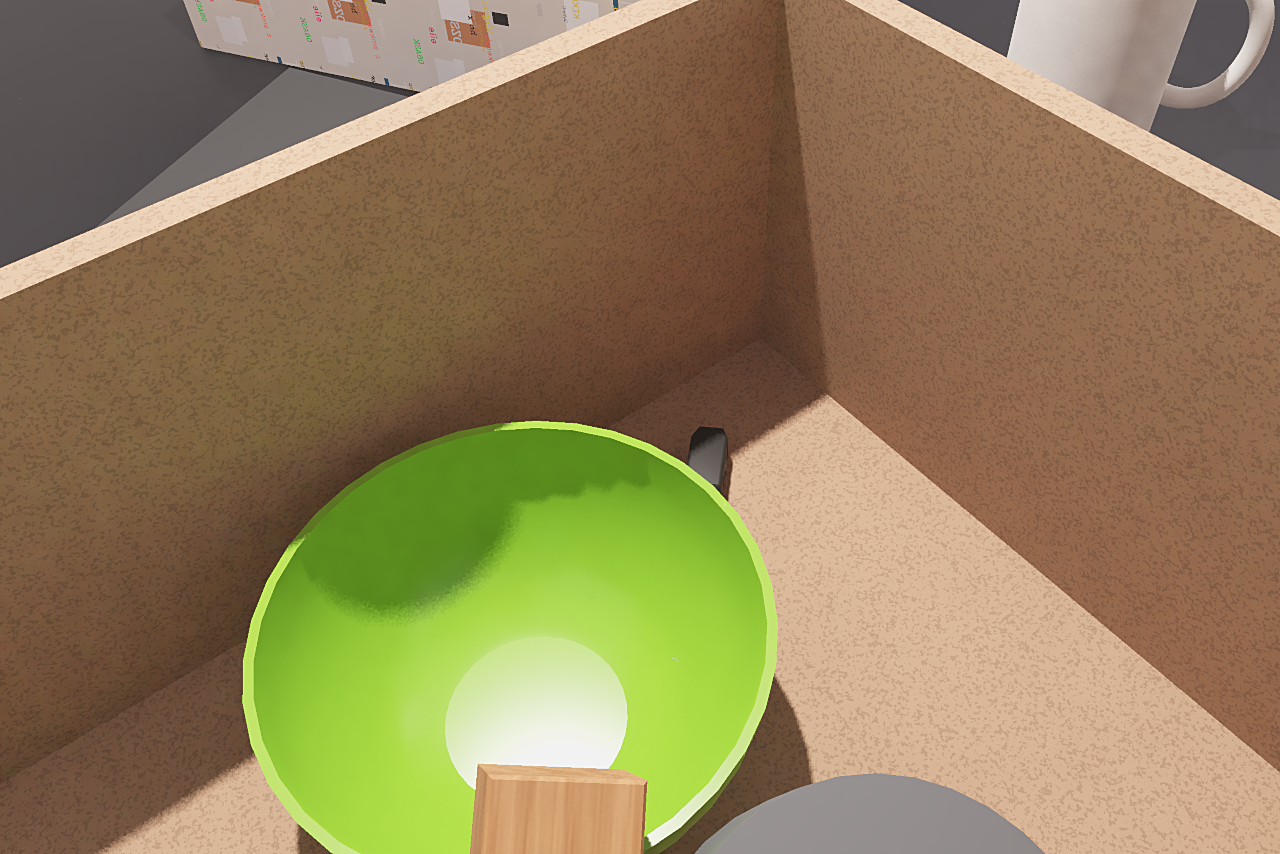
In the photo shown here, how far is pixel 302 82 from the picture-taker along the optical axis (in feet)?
1.724

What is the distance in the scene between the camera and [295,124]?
0.502 meters

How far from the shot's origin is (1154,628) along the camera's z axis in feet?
1.163

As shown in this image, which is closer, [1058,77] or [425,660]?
[425,660]

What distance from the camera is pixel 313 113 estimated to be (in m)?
0.508

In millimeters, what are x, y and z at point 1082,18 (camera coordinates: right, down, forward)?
(199, -184, 490)

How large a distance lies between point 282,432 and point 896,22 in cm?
22.3

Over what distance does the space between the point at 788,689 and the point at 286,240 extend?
213 millimetres

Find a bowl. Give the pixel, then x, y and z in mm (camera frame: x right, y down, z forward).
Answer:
(508, 636), at (-46, 73, 378)

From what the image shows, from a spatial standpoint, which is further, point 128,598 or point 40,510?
point 128,598

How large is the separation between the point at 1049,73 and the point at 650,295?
0.249m

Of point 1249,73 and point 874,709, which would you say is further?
point 1249,73

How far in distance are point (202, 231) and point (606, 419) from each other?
194 millimetres

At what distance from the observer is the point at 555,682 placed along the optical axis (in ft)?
1.202

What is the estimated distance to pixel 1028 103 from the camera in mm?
293

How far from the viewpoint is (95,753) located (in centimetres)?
36.1

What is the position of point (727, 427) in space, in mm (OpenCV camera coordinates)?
(35, 0, 441)

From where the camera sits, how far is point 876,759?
34.8 centimetres
